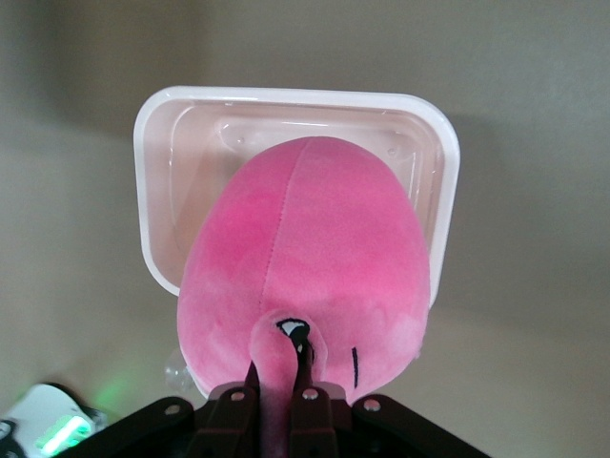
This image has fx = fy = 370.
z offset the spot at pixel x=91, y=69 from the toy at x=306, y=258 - 14.6 inches.
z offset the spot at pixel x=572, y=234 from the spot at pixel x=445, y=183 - 4.6 inches.
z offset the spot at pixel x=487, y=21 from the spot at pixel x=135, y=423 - 11.8 inches.
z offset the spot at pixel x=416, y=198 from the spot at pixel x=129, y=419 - 13.2 inches.
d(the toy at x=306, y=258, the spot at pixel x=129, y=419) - 3.5 inches.
